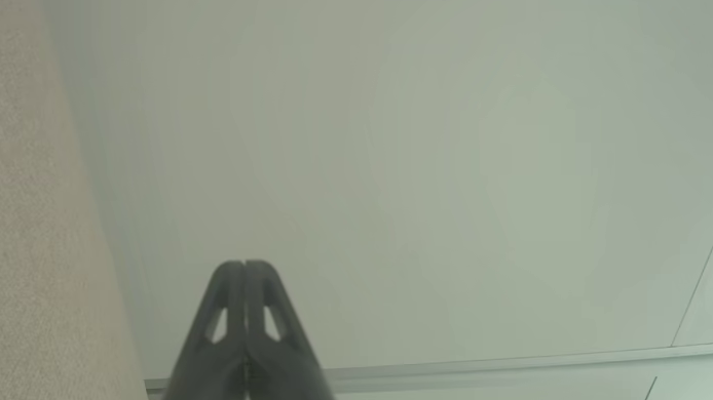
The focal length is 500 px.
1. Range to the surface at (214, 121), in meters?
0.658 m
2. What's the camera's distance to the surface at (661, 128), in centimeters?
76.1 cm
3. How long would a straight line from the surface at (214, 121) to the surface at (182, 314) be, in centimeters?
34.9 cm
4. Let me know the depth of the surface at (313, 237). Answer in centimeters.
75.4 cm
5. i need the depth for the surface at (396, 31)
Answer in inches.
25.7 in
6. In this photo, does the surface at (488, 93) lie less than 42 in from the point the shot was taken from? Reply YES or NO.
YES
